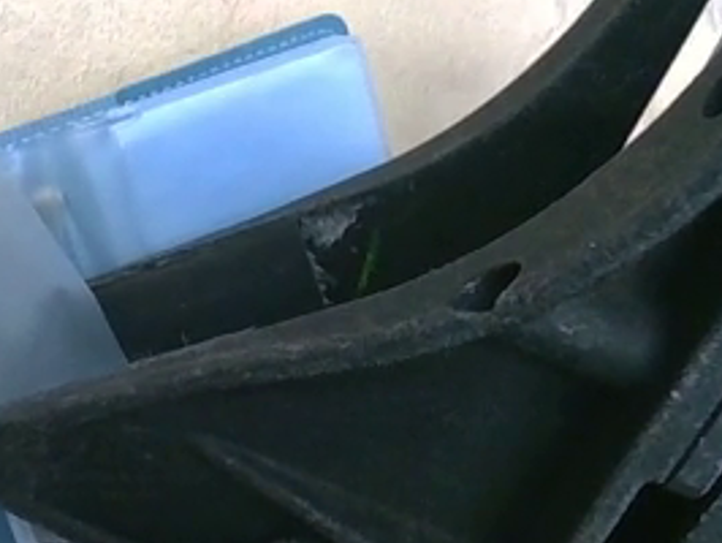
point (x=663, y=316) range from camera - 0.12 m
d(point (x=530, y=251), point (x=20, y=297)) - 0.09 m
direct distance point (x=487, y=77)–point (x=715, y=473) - 0.19 m
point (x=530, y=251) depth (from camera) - 0.13 m
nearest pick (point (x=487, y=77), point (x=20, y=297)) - point (x=20, y=297)
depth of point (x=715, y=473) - 0.12 m
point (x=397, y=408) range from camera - 0.13 m
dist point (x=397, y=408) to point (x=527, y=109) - 0.07 m
